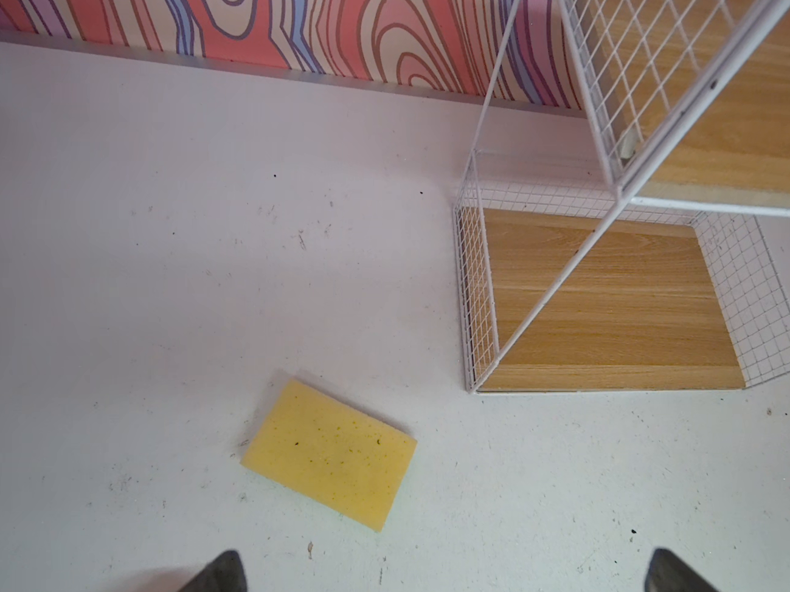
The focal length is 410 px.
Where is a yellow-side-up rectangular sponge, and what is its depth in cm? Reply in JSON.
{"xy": [332, 453], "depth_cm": 31.2}
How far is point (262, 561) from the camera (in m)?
0.30
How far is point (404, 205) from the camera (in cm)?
43.7
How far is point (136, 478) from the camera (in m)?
0.30
